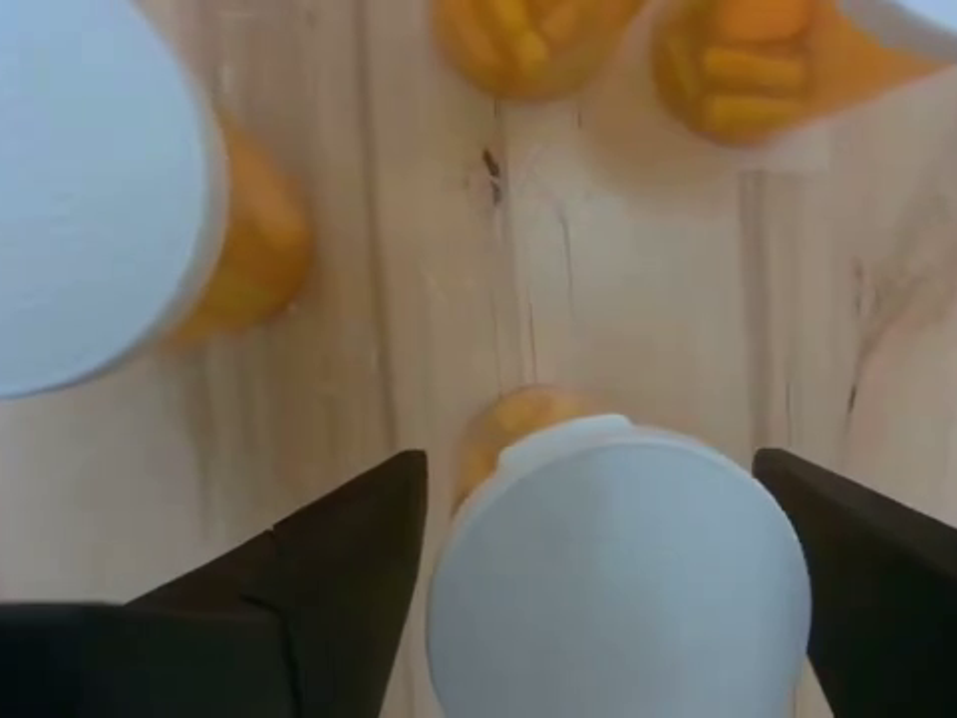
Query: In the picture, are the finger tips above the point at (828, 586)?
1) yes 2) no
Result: 1
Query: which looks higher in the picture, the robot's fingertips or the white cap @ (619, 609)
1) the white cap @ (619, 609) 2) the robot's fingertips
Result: 2
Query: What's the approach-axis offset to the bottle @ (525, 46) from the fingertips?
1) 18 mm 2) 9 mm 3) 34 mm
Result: 3
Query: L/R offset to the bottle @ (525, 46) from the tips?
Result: Left: 11 mm.
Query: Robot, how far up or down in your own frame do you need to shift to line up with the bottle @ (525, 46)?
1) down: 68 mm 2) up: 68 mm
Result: 2
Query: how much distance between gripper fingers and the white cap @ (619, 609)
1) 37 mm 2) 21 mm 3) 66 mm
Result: 1
